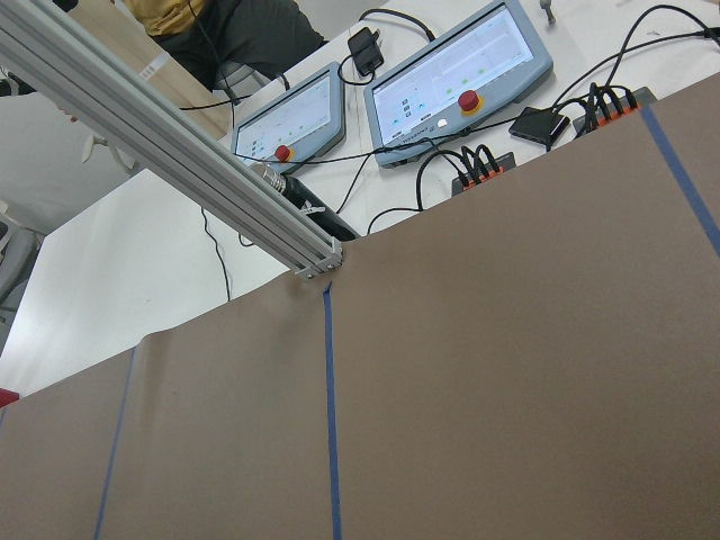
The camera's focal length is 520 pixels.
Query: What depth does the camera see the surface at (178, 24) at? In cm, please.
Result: Roughly 144.9 cm.
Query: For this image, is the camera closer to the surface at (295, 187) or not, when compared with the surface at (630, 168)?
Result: No.
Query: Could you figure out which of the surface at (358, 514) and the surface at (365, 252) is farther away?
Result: The more distant is the surface at (365, 252).
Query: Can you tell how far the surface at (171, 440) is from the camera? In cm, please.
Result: 70.1 cm or so.
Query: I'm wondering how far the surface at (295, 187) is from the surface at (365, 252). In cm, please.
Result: Roughly 12.5 cm.
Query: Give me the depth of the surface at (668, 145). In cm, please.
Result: Roughly 49.1 cm.
